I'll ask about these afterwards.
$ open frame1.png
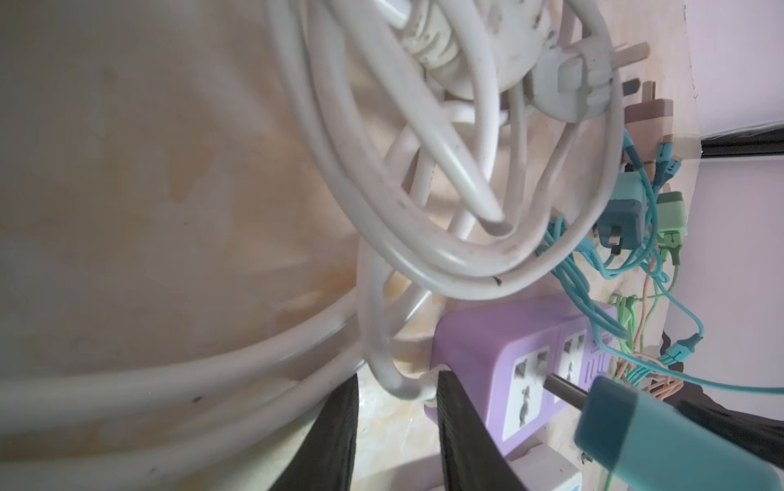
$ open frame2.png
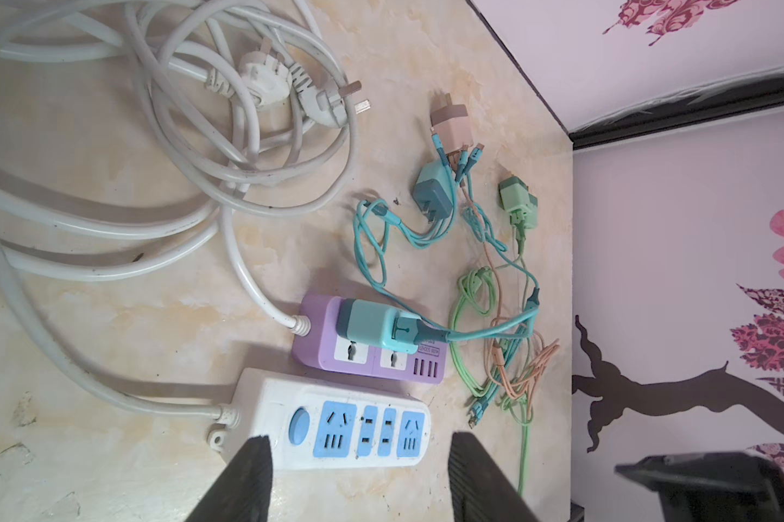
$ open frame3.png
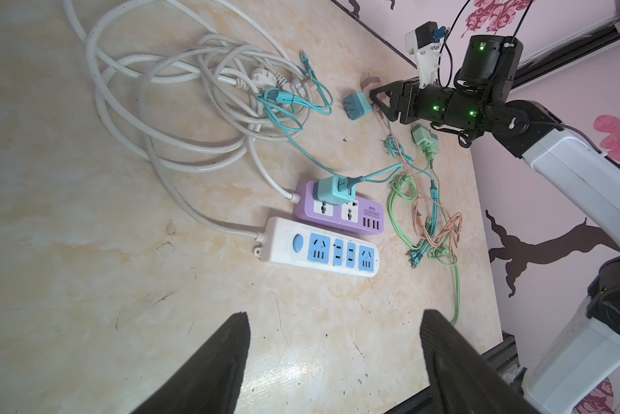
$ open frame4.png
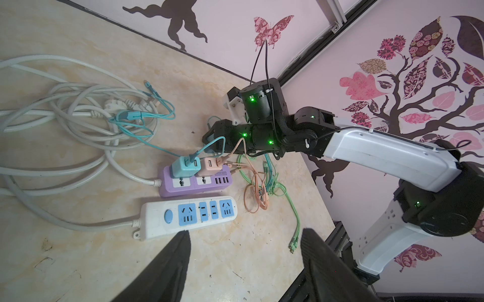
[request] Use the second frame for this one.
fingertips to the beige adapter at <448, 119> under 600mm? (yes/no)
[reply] yes
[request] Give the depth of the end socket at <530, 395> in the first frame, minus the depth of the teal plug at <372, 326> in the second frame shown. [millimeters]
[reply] -108mm
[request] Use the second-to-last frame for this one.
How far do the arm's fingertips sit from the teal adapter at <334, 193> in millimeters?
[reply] about 210mm
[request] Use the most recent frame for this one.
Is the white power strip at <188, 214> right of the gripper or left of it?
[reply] left
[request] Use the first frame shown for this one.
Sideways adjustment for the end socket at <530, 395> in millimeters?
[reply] 61mm right
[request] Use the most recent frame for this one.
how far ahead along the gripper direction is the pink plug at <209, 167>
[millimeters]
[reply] about 213mm
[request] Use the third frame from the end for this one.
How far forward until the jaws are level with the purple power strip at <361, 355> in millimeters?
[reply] about 151mm
